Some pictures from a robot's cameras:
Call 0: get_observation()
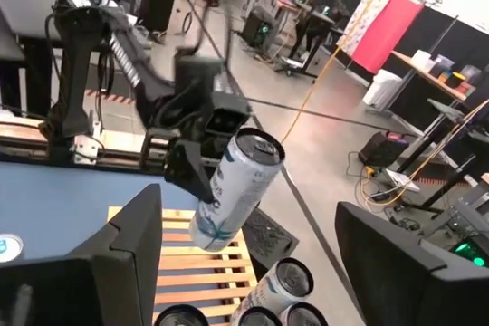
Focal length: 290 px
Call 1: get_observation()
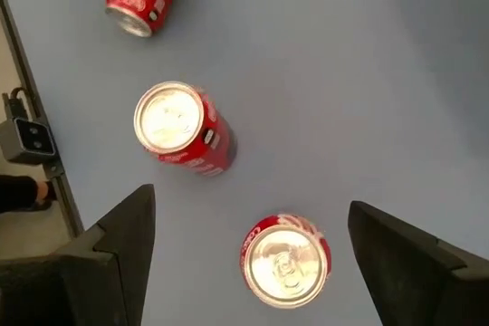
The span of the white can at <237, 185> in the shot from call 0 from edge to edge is 5.8 centimeters.
